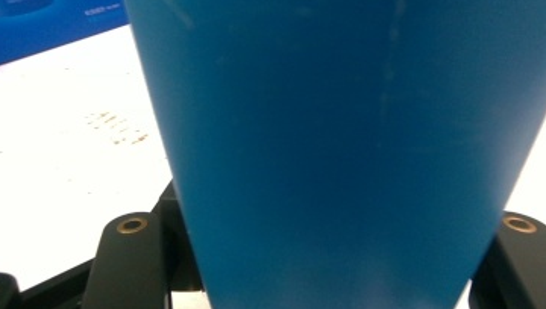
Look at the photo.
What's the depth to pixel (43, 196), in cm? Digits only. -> 19.5
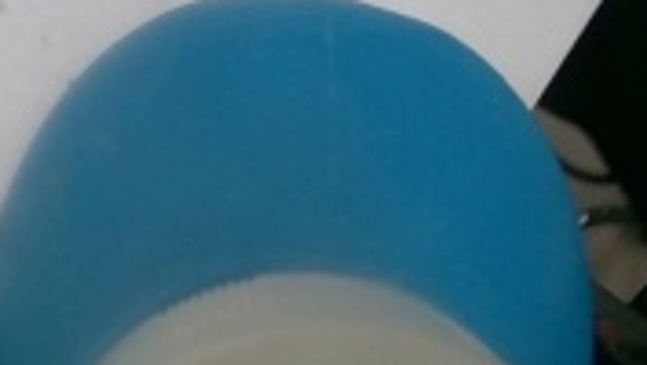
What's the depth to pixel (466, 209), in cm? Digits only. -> 8.1
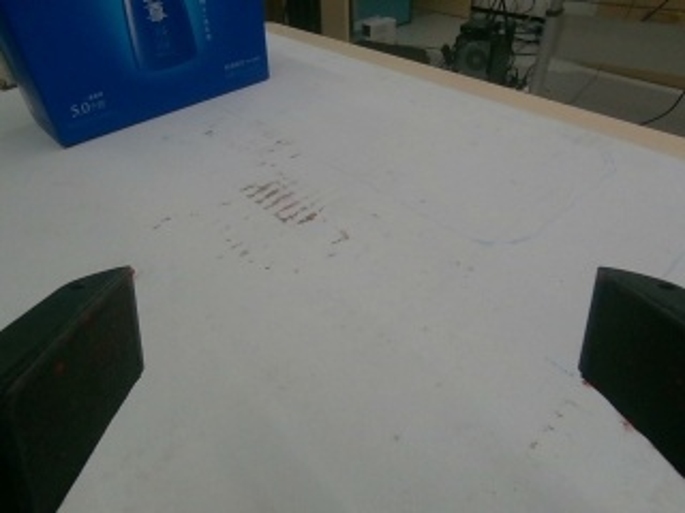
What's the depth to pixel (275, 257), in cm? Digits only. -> 36.2
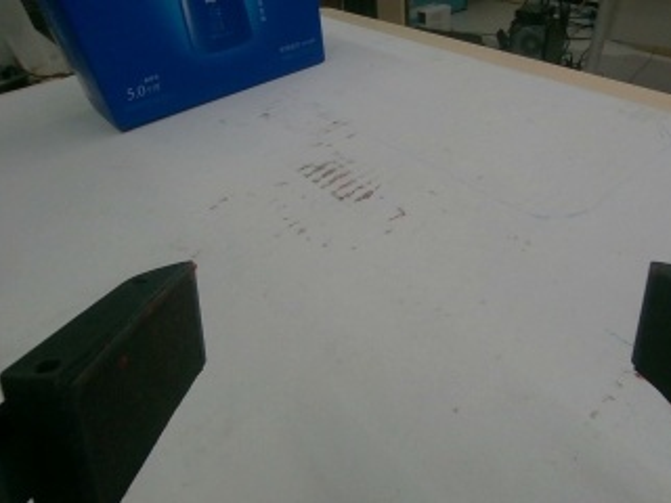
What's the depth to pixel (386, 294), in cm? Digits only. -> 25.1
